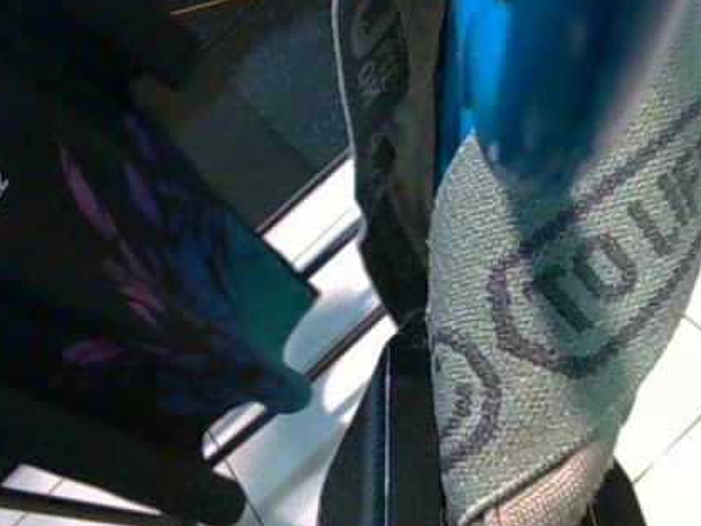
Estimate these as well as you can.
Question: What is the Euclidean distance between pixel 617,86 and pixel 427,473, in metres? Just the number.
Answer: 0.040

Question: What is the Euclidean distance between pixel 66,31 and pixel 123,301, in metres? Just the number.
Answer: 0.219

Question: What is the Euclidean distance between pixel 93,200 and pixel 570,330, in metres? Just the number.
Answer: 0.569

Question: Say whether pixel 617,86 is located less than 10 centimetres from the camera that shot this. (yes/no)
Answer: yes

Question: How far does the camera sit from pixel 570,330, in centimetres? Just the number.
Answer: 6.3

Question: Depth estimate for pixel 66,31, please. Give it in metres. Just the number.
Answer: 0.535

